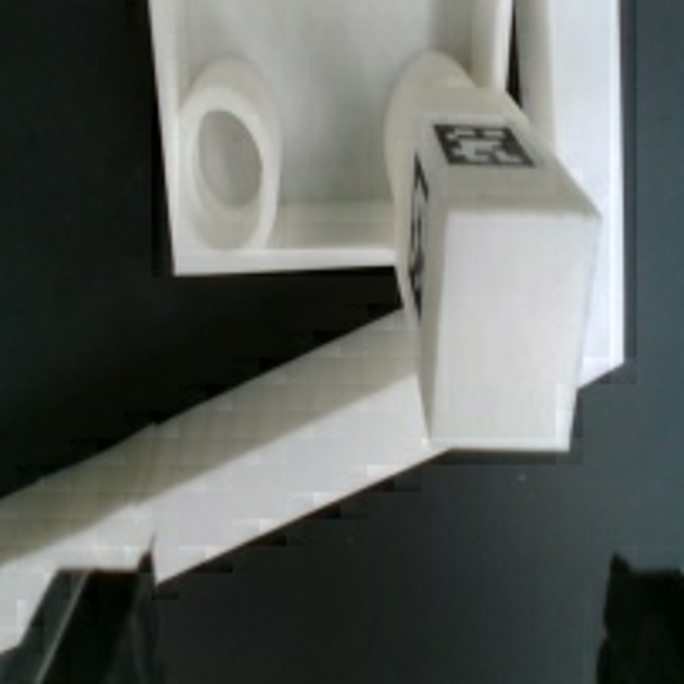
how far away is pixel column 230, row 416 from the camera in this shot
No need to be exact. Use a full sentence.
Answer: From where the picture was taken, pixel column 230, row 416 is about 202 mm away.
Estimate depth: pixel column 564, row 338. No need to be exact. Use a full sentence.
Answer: The range from the camera to pixel column 564, row 338 is 112 mm.
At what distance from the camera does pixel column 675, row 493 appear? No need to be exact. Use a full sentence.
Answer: Pixel column 675, row 493 has a depth from the camera of 239 mm.
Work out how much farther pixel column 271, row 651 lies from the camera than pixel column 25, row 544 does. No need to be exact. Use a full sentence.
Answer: From the camera, pixel column 271, row 651 is more distant than pixel column 25, row 544 by 55 mm.
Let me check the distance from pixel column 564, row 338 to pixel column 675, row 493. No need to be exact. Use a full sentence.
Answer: The direct distance between pixel column 564, row 338 and pixel column 675, row 493 works out to 168 mm.
